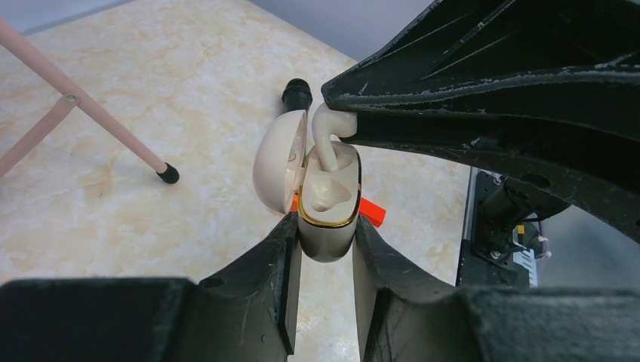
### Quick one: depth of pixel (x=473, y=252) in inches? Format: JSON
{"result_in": 19.3}

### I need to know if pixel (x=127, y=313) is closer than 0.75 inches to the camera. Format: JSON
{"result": false}

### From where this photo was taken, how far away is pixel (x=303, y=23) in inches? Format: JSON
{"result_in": 31.0}

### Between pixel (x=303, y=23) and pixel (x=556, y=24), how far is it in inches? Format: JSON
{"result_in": 30.5}

